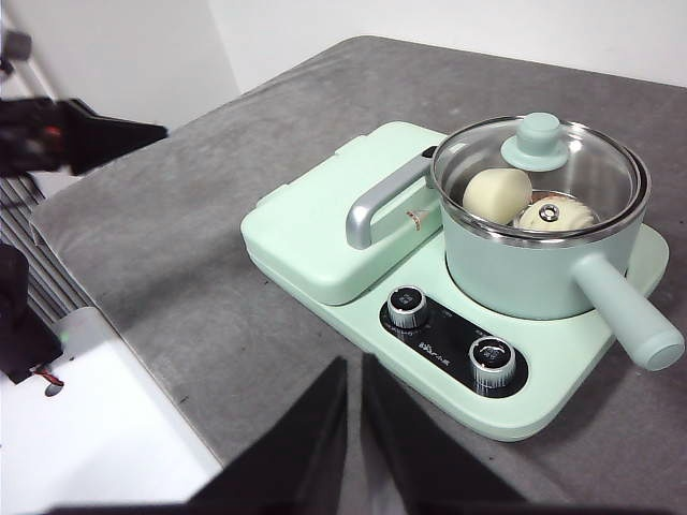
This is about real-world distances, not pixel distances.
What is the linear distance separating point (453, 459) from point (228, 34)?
1.628 m

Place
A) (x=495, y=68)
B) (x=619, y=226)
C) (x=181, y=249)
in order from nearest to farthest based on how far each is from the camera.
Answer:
(x=619, y=226), (x=181, y=249), (x=495, y=68)

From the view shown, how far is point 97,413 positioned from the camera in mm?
468

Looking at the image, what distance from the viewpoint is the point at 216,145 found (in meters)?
0.830

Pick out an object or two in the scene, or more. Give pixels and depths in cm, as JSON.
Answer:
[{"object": "table", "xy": [194, 259], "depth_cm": 61.5}, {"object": "black stand", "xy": [64, 133], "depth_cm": 38.6}]

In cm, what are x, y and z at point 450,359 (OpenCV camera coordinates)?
(7.6, 8.1, 37.6)

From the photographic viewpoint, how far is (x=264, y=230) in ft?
1.597

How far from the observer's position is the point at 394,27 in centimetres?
101.5

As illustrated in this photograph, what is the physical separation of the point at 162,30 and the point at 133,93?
0.198 meters

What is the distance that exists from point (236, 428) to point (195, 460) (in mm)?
41

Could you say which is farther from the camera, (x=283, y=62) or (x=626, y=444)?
(x=283, y=62)

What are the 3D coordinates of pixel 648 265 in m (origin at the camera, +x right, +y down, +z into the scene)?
(0.250, 0.008, 0.409)

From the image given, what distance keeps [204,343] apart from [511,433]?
317 millimetres

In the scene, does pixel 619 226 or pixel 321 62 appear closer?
pixel 619 226

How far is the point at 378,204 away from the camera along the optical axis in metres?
0.434

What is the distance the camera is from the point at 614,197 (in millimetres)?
377

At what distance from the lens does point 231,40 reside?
1.491 meters

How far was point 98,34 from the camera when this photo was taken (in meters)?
1.284
